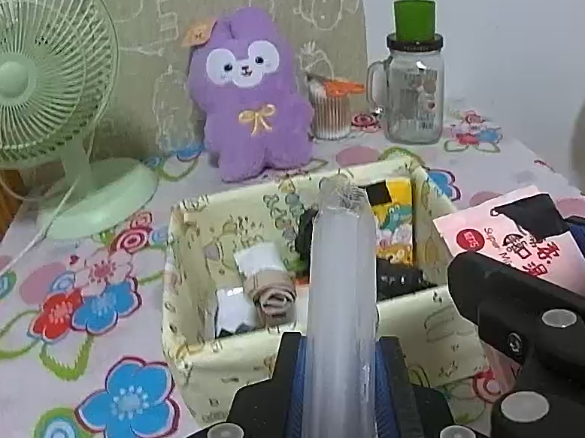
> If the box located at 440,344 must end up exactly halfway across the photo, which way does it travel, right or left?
left
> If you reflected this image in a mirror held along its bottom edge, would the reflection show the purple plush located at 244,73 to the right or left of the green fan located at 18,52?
right
